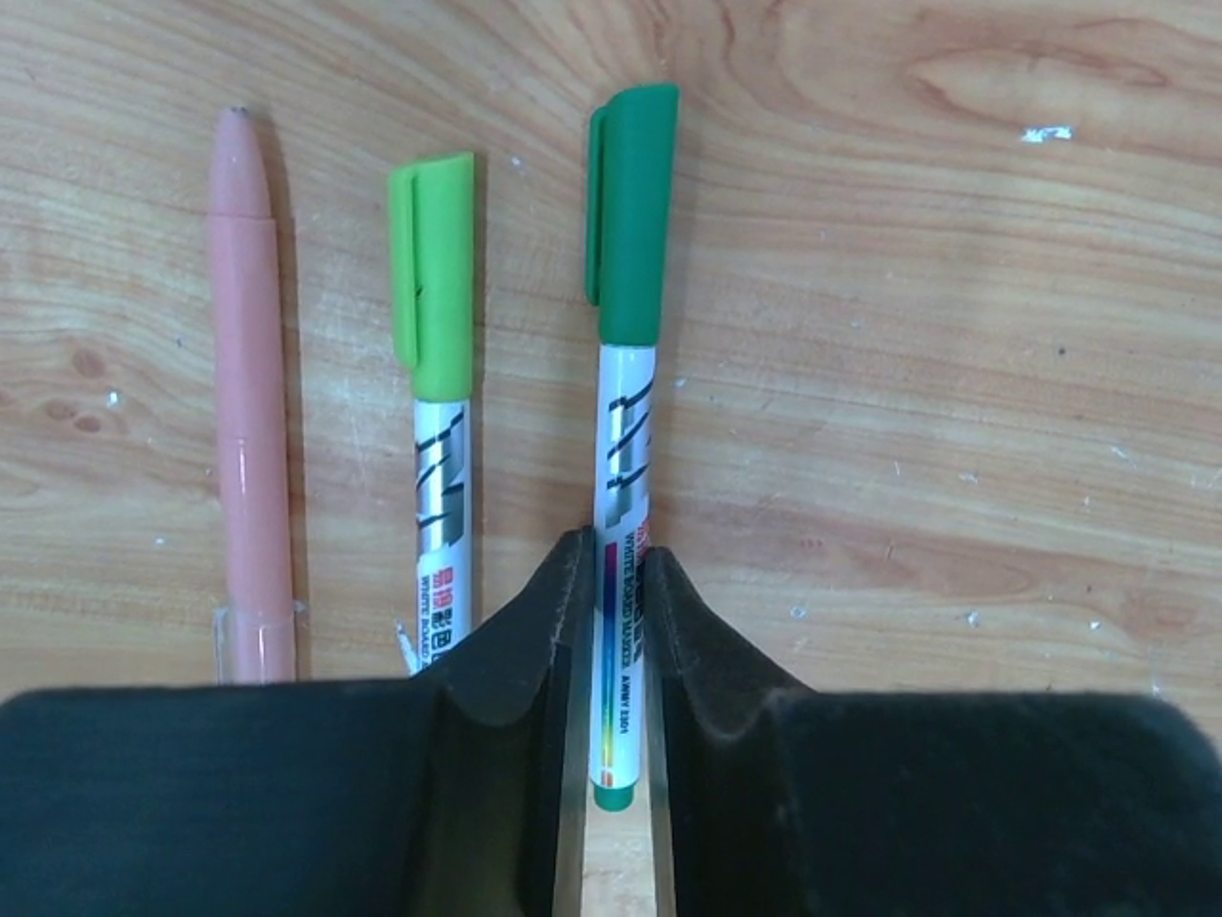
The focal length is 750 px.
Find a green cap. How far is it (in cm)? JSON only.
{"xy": [634, 125], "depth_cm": 12.0}
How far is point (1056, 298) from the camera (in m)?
0.14
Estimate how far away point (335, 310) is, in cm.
13.4
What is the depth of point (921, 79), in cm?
13.1
